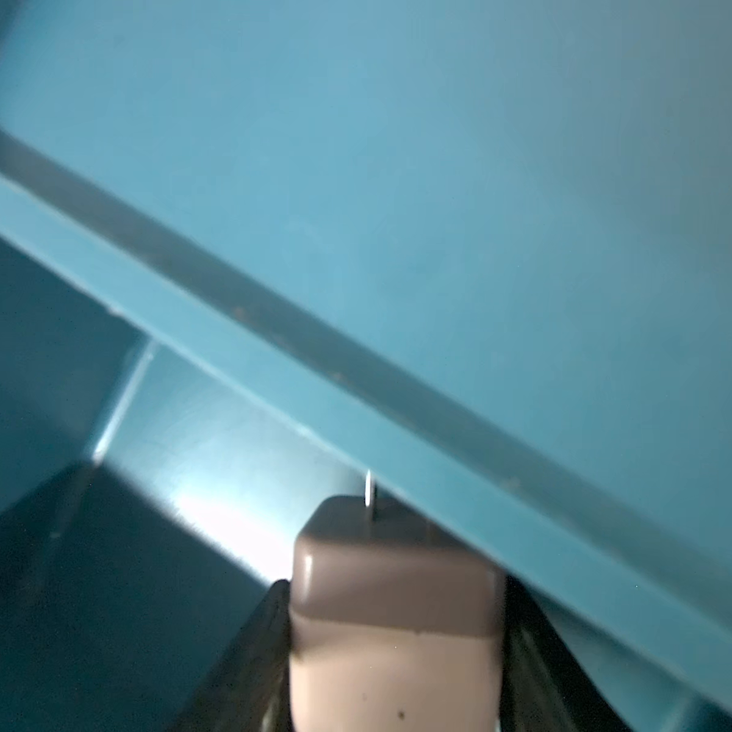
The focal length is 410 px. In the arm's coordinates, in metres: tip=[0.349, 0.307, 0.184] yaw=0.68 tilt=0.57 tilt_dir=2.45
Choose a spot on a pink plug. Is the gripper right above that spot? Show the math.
Pink plug: at (393, 641)
Going straight down, the gripper lands at: (396, 598)
Gap right in the picture ≈ 0.003 m
Gap up in the picture ≈ 0.004 m
Picture right, in the arm's axes = (cos(yaw), sin(yaw)) = (cos(0.68), sin(0.68)) = (0.778, 0.629)
Picture up, in the arm's axes = (-sin(yaw), cos(yaw)) = (-0.629, 0.778)
Move = gap right × picture right + gap up × picture up = 0.003 × (0.778, 0.629) + 0.004 × (-0.629, 0.778) = (0.000, 0.005) m
Target = tip + move = (0.349, 0.307) + (0.000, 0.005) = (0.349, 0.312) m
Length of the move = √(0.000² + 0.005²) = 0.005 m
Lined up (within 0.02 m)? 0.005 < 0.02, so yes
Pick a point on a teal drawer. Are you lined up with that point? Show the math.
Teal drawer: at (517, 189)
Going straight down, the gripper lands at: (396, 598)
Gap right in the picture ≈ 0.021 m
Gap up in the picture ≈ 0.065 m
Picture right, in the arm's axes = (cos(yaw), sin(yaw)) = (cos(0.68), sin(0.68)) = (0.778, 0.629)
Picture up, in the arm's axes = (-sin(yaw), cos(yaw)) = (-0.629, 0.778)
Move = gap right × picture right + gap up × picture up = 0.021 × (0.778, 0.629) + 0.065 × (-0.629, 0.778) = (-0.025, 0.064) m
Target = tip + move = (0.349, 0.307) + (-0.025, 0.064) = (0.324, 0.371) m
Length of the move = √((-0.025)² + 0.064²) = 0.069 m
Lined up (within 0.02 m)? 0.069 ≥ 0.02, so no
